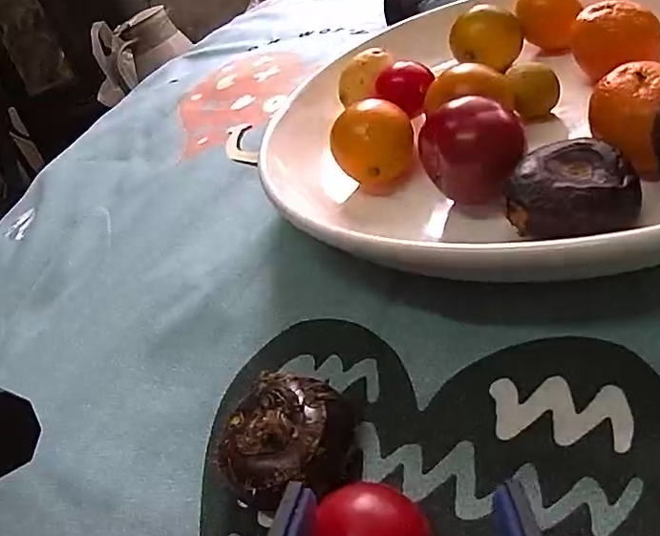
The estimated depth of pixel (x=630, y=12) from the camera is 22.4 cm.
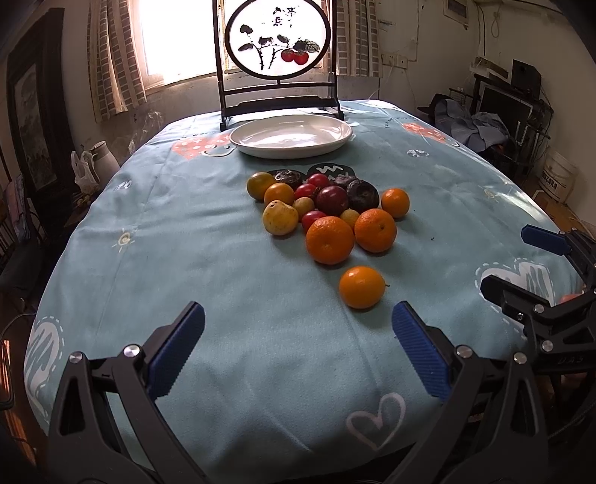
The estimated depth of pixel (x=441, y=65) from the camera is 98.4 cm.
